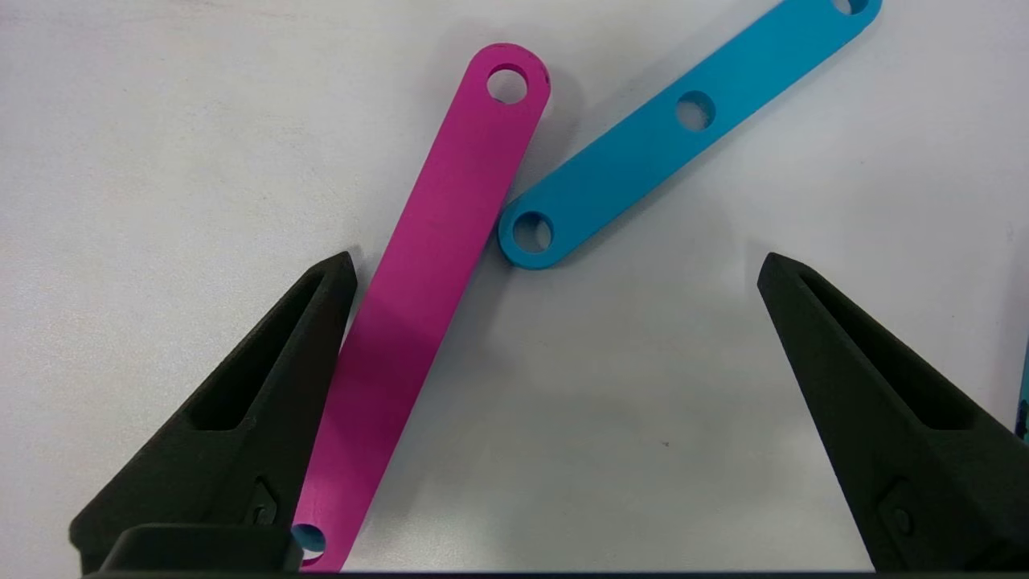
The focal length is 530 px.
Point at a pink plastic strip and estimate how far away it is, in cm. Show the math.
Position in the image: (448, 218)
Edge pixels: (312, 524), (523, 48)
Size in the image = √((523 − 312)² + (524 − 48)²) = 521 px
True size ≈ 11.6 cm
Distance = focal length × true size / size in the image = 530 × 11.6 / 521 = 11.8 cm
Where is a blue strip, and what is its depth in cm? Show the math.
Position in the image: (645, 149)
Edge pixels: (665, 89), (707, 146)
Size in the image = √((707 − 665)² + (146 − 89)²) = 71 px
True size ≈ 1.8 cm
Distance = focal length × true size / size in the image = 530 × 1.8 / 71 = 13.4 cm
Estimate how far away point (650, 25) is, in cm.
14.0
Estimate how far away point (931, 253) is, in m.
0.144
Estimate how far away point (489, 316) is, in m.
0.134
